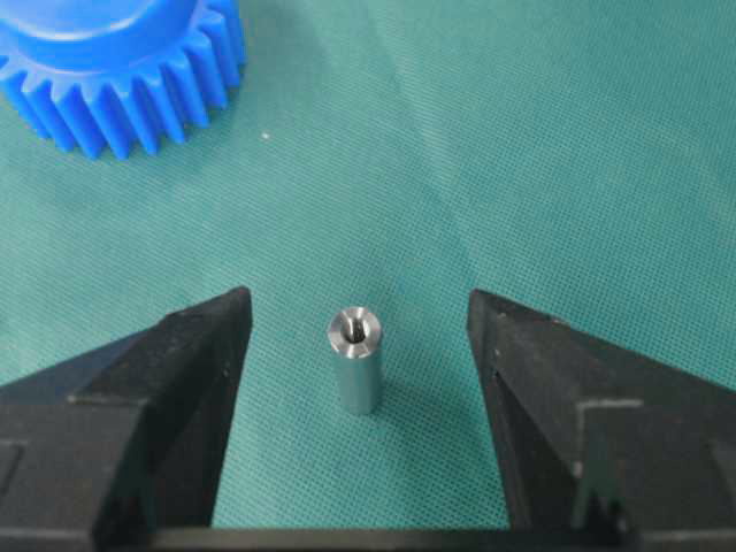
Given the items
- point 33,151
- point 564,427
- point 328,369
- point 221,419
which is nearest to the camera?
point 564,427

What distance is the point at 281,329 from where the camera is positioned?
21.3 cm

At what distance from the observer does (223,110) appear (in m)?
0.245

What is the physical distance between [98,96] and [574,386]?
0.164 metres

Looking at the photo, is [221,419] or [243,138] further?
[243,138]

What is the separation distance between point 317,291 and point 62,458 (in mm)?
138

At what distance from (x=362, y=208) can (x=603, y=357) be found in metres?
0.127

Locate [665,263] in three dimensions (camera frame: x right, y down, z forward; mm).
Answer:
(89, -7, 220)

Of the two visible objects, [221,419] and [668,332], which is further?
[668,332]

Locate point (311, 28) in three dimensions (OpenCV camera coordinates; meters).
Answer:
(-0.018, -0.090, 0.259)

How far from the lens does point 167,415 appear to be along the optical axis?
100mm

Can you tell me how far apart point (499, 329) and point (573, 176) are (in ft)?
0.381

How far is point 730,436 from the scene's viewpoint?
0.088 m

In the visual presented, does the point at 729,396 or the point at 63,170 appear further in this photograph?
the point at 63,170

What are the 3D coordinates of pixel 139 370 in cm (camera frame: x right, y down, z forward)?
(-3.1, 1.2, 10.5)

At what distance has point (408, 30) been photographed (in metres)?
0.259

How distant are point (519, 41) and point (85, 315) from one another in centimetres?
16.7

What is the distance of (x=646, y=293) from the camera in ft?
0.709

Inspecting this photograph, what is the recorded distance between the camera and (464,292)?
0.712 feet

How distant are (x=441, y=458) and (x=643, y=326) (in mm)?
70

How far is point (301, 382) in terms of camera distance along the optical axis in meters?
0.206

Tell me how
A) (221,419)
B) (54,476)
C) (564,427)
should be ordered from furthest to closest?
(221,419), (564,427), (54,476)

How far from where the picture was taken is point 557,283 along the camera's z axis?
218 mm
